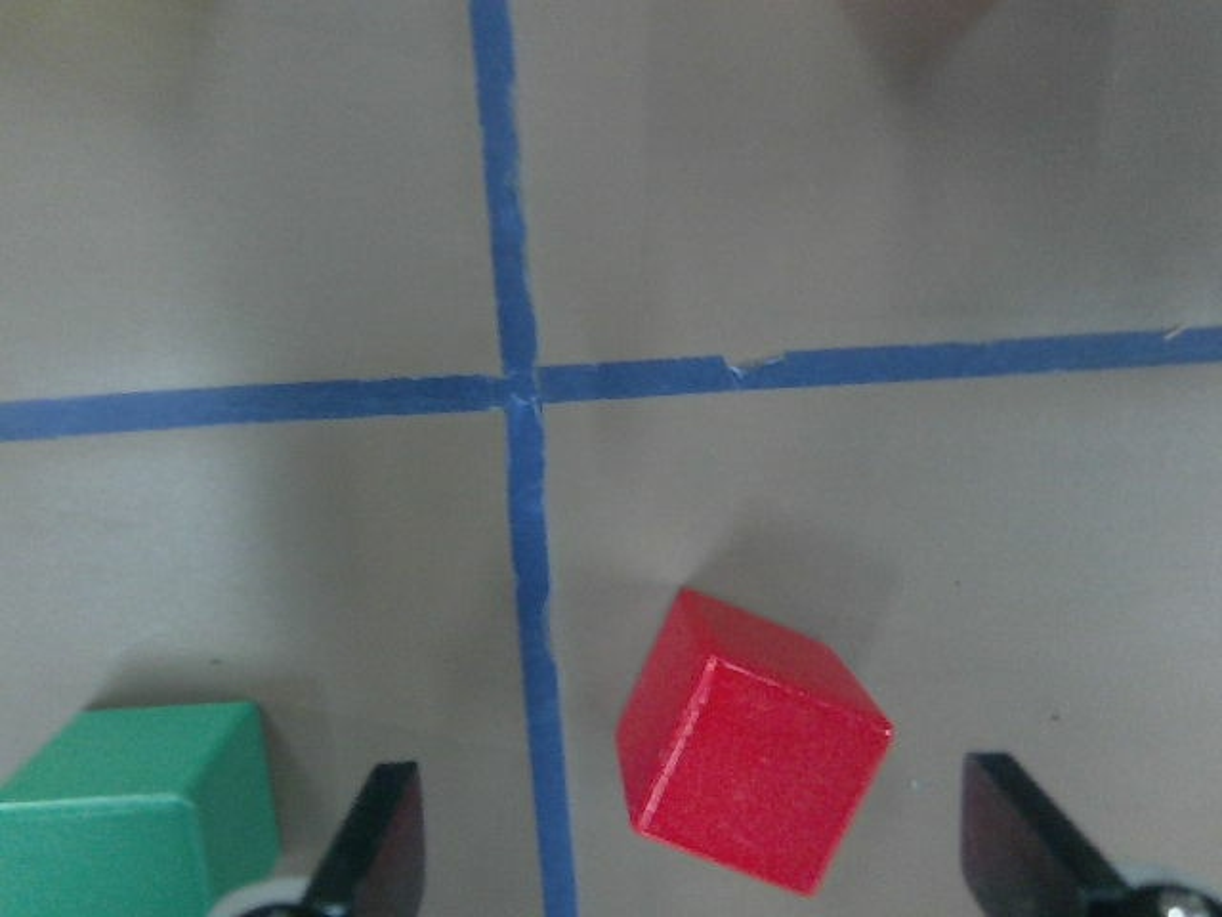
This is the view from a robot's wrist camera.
- Which of the green block seen at (x=142, y=816) or the red block seen at (x=753, y=740) could be slid left, as the camera sees it, without getting any closer to the other?
= the green block
- If the red block seen at (x=753, y=740) were pushed toward the right edge of the photo, would it get horizontally farther from the green block seen at (x=142, y=816)?
= yes
